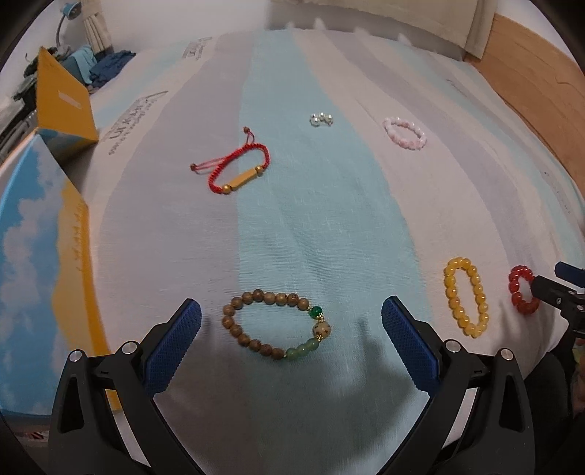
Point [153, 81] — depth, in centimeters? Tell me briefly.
The camera is separated from point [153, 81] by 43.3 centimeters.
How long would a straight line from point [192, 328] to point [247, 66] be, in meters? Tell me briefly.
Between point [192, 328] and point [247, 66], the distance is 0.586 meters.
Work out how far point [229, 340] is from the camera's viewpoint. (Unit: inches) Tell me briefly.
Point [229, 340] appears at a camera distance of 5.3 inches.
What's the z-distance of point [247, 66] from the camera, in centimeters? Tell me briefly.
The camera sees point [247, 66] at a depth of 43.2 centimeters.
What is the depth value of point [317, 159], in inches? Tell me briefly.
In camera coordinates, point [317, 159] has a depth of 8.7 inches.
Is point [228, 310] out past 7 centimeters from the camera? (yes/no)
Yes.
